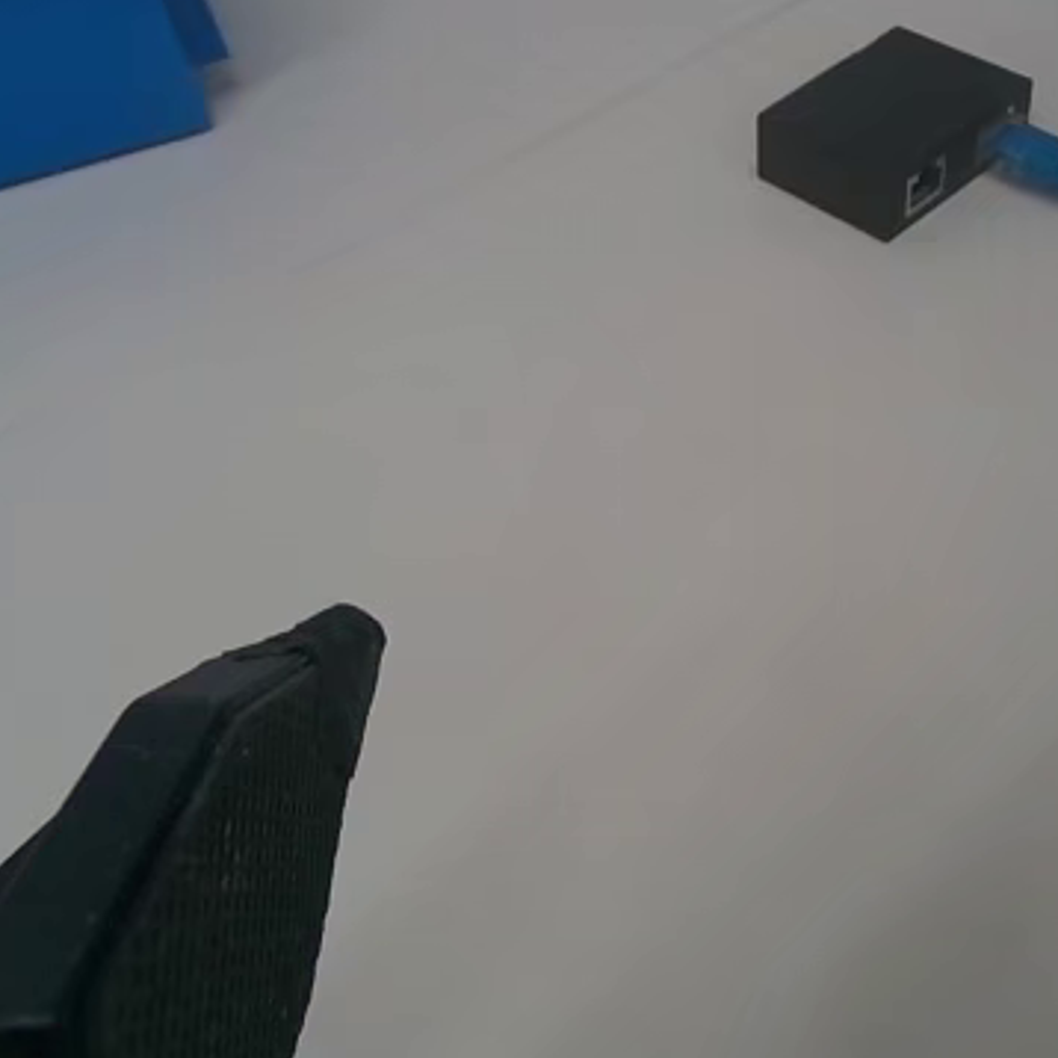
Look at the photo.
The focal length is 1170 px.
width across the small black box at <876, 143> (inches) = 2.3
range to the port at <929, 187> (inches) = 11.0
